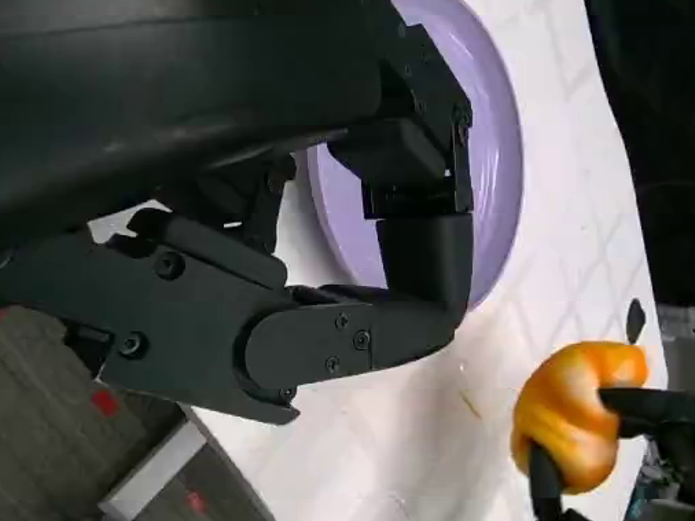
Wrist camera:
Q: In this picture, how far from the camera is the spot at pixel (556, 451)? Use metres. Return JSON.
A: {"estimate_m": 0.294}
Q: Work out which of the spot at pixel (659, 436) and the spot at pixel (372, 447) is closer to the camera. Return JSON.
A: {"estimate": "spot at pixel (659, 436)"}
Q: Find the distance between the spot at pixel (335, 408) and the camera. Use metres. Return JSON.
A: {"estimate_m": 0.311}
